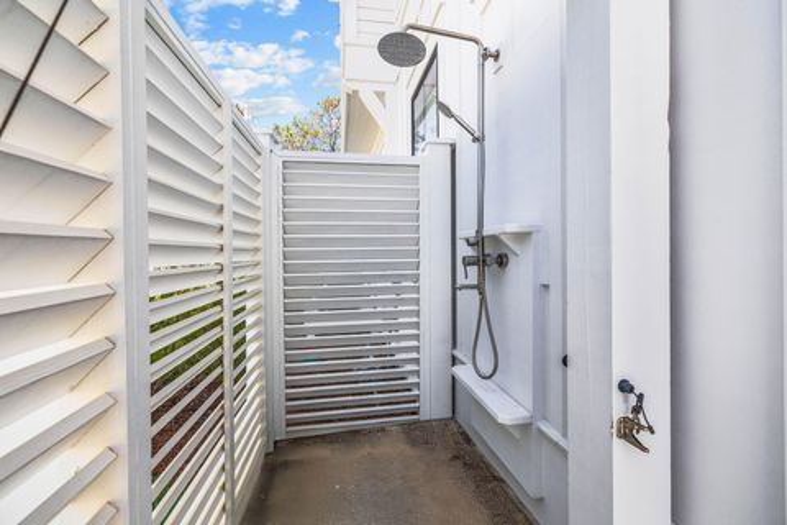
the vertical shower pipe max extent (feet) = 5.0
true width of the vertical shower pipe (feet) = 0.1
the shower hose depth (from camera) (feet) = 7.2
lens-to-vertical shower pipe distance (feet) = 6.8
